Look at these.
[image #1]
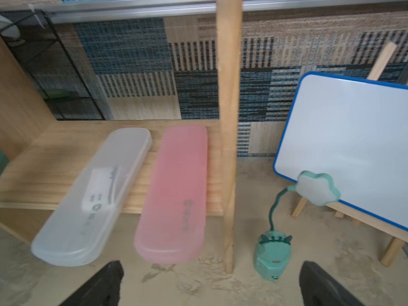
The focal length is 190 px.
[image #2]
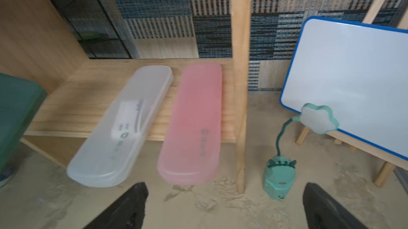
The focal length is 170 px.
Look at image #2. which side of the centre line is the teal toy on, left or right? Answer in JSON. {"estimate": "right"}
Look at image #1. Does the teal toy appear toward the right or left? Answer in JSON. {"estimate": "right"}
